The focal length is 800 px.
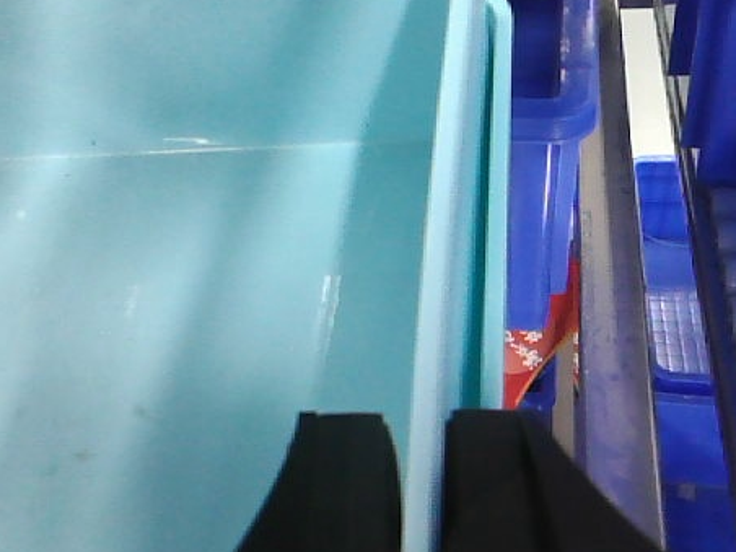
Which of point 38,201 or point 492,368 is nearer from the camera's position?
point 492,368

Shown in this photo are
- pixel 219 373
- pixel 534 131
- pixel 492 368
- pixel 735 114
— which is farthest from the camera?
pixel 735 114

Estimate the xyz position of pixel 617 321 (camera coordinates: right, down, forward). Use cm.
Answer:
(14.4, 2.6, 45.7)

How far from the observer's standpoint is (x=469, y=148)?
168mm

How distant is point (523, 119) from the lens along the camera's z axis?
1.115ft

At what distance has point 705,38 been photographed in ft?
1.631

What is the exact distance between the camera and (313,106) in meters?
0.241

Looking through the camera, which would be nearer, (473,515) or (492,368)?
(473,515)

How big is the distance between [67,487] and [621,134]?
1.582ft

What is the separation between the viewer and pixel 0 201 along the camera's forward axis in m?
0.255

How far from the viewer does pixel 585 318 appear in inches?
18.18

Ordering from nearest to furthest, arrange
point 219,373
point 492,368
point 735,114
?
point 492,368
point 219,373
point 735,114

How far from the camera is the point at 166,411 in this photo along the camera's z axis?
236 millimetres

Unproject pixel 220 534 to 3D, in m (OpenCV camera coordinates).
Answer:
(-0.041, 0.073, 0.233)

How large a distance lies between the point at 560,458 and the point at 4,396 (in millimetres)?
192

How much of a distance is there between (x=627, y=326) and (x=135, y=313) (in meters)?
0.306

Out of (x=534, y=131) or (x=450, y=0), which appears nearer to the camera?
(x=450, y=0)

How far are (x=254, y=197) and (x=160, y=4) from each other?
60mm

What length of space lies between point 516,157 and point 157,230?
178mm

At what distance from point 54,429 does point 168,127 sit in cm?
9.5

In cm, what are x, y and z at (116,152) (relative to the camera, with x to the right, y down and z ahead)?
(-8.0, -3.9, 25.9)

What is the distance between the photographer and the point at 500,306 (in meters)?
0.160

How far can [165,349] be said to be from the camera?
237 mm
